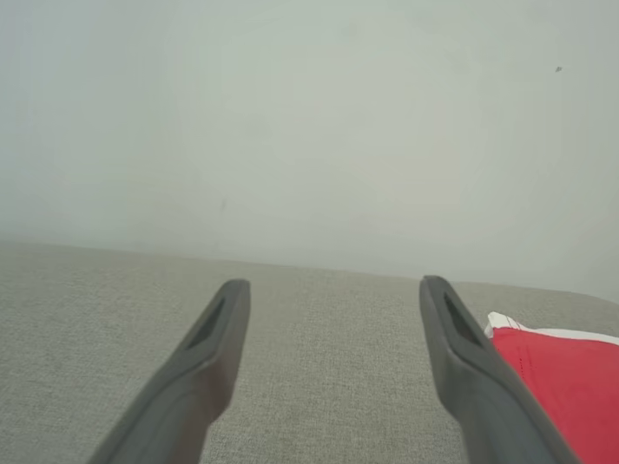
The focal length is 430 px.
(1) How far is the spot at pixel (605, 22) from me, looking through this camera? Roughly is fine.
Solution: Roughly 45 cm
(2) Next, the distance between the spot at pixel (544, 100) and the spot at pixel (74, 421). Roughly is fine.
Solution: Roughly 54 cm
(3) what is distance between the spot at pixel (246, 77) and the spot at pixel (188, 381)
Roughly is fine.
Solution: Roughly 49 cm
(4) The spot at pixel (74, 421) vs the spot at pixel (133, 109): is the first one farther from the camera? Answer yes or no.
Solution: No
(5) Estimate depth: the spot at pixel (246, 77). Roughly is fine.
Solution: Roughly 53 cm
